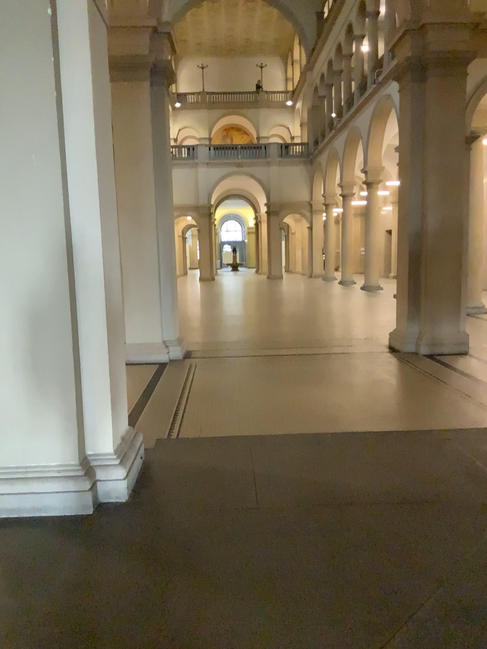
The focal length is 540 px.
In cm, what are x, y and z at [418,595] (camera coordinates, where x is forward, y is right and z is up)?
(240, 79, -124)

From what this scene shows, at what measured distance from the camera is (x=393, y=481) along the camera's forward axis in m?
3.56

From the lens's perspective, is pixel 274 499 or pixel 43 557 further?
pixel 274 499

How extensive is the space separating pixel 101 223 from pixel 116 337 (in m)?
0.74

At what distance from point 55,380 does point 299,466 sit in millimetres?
1797

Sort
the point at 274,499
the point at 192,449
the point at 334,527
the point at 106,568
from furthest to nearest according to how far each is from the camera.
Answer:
the point at 192,449
the point at 274,499
the point at 334,527
the point at 106,568

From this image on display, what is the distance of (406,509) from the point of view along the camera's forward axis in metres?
3.17

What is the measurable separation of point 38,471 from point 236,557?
4.52 feet

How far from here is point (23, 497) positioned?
10.7ft

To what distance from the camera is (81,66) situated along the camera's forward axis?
3.15 meters

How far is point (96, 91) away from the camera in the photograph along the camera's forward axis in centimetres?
322

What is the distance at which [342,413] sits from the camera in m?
4.94

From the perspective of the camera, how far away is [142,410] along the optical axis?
4875 millimetres

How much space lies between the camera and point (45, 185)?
311cm

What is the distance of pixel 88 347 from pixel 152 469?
111cm

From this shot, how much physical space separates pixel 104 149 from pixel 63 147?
0.88ft

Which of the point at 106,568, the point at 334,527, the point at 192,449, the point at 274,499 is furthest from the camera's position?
the point at 192,449

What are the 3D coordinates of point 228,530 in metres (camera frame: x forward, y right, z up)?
(2.99, -0.08, -1.18)

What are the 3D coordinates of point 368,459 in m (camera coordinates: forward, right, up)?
(3.97, 0.93, -1.04)

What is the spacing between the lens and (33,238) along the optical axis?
124 inches

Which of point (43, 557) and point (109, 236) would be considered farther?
point (109, 236)

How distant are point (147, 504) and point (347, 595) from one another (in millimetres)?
1404
